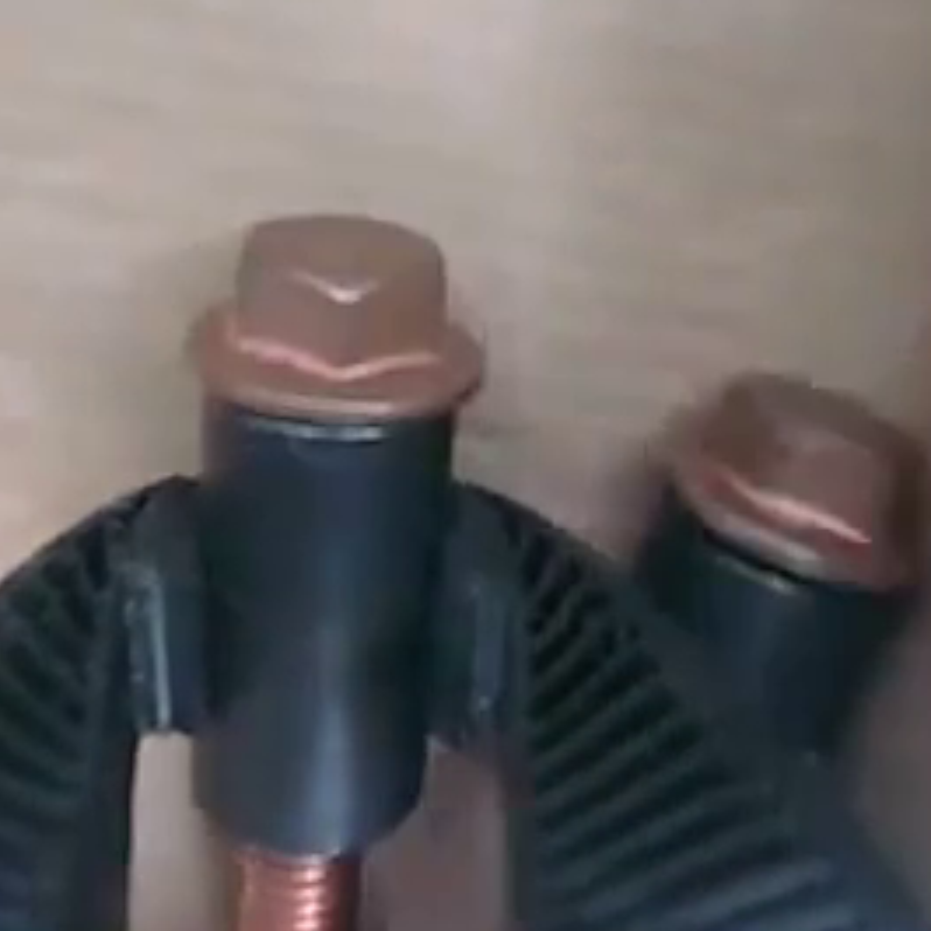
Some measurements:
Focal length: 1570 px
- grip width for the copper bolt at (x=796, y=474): 1.8cm
